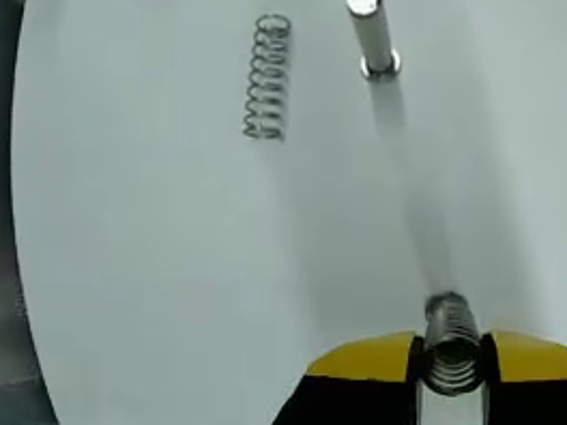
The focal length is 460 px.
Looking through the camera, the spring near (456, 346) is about 11.1 cm away.
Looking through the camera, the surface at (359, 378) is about 9.3 cm away.
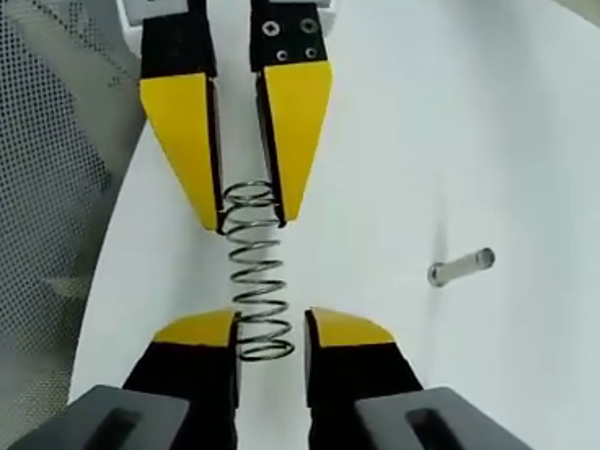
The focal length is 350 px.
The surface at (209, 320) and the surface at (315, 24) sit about 10.4 cm from each other.
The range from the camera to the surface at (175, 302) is 19.8 cm.
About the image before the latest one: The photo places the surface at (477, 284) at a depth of 16.3 cm.
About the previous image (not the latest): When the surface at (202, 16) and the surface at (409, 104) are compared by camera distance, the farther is the surface at (202, 16).
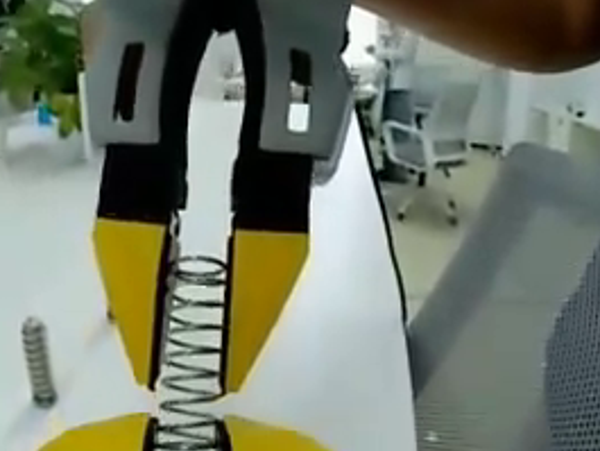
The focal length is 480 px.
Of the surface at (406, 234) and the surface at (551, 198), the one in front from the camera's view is the surface at (551, 198).
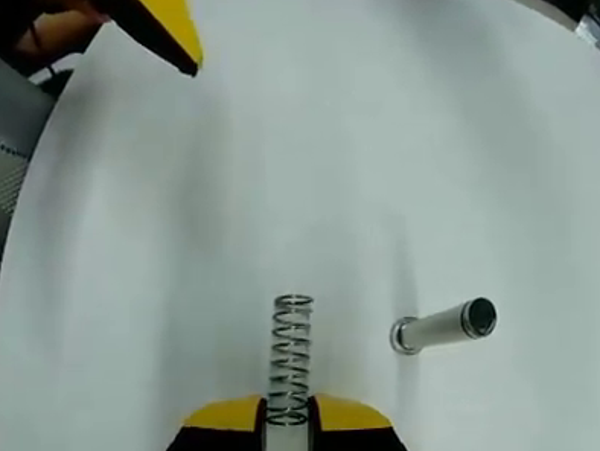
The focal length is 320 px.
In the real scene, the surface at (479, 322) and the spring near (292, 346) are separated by 7.1 cm, point to point.
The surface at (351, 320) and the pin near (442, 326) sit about 4.6 cm from each other.
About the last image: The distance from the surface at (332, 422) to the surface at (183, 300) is 8.1 cm.
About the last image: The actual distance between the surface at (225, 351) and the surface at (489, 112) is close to 22.6 cm.
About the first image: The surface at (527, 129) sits 16.0 cm from the camera.
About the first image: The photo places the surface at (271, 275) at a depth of 18.7 cm.
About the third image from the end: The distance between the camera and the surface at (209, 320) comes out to 10.4 cm.
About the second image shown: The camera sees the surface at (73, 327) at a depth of 23.8 cm.
